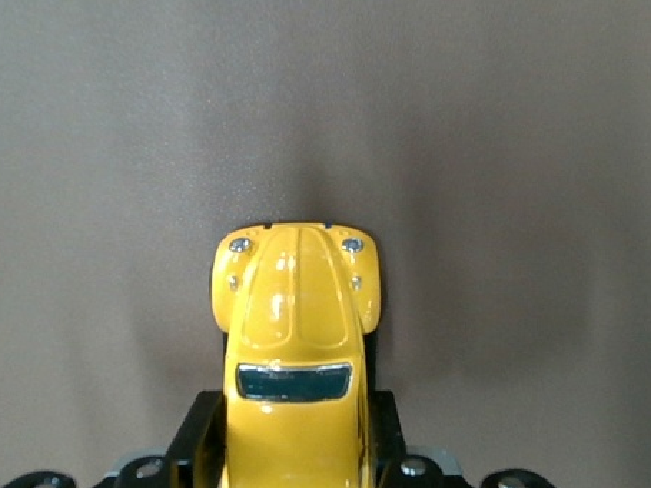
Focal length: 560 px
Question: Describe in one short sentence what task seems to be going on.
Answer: A gripper seems to be picking up or placing a small toy vehicle on a plain surface.

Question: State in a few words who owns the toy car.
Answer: Can't tell from the photo.

Question: What's the distance from my viewpoint to the car at (296, 332)?
Answer: About 14.1 cm.

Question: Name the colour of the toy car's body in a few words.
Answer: Bright yellow.

